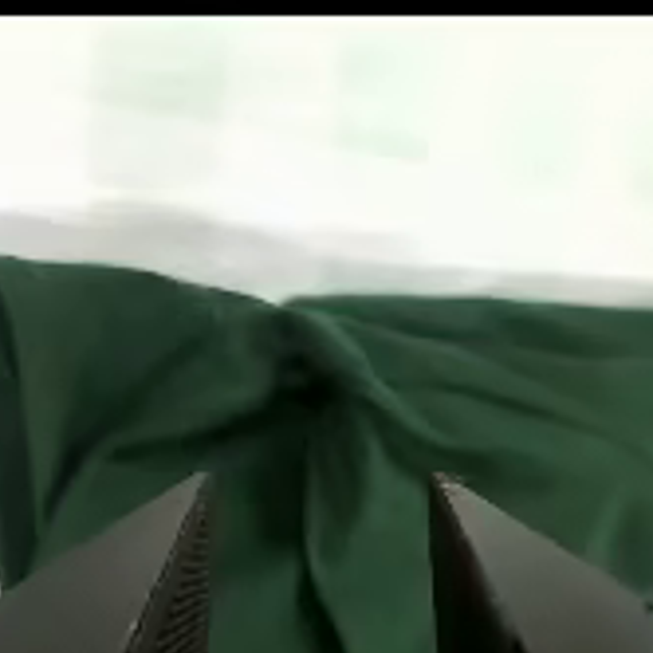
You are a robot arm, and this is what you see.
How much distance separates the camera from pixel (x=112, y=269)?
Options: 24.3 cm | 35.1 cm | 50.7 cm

24.3 cm

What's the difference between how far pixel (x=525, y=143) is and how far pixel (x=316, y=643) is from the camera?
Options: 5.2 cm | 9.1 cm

5.2 cm

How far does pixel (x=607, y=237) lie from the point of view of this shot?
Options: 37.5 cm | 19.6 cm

37.5 cm

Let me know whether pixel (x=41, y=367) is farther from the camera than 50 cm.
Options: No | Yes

No

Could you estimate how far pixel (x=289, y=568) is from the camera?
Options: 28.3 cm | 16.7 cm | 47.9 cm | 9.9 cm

28.3 cm

